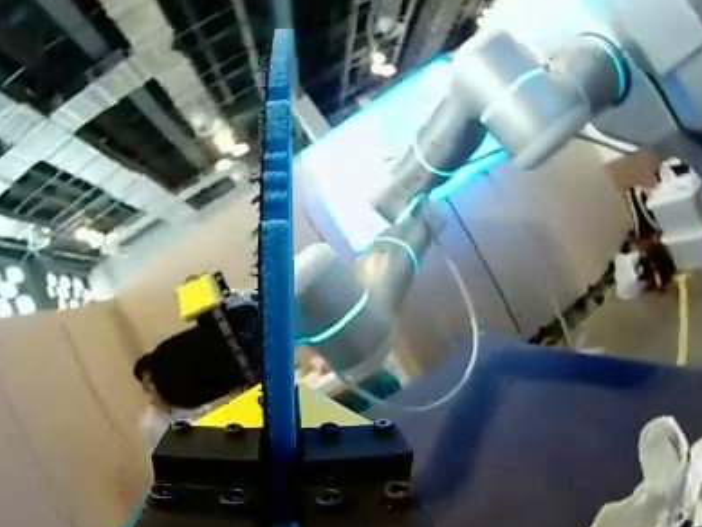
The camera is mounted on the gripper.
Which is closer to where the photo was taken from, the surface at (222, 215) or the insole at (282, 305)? The insole at (282, 305).
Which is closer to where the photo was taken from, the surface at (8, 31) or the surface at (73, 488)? The surface at (73, 488).
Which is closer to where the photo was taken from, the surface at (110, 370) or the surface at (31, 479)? The surface at (31, 479).
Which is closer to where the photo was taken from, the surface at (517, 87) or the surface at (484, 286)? The surface at (517, 87).
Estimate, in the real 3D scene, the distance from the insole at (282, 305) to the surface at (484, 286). 2.40 m.
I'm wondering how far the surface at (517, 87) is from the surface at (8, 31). 4.88 m.
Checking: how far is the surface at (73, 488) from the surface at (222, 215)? 2.03 m.
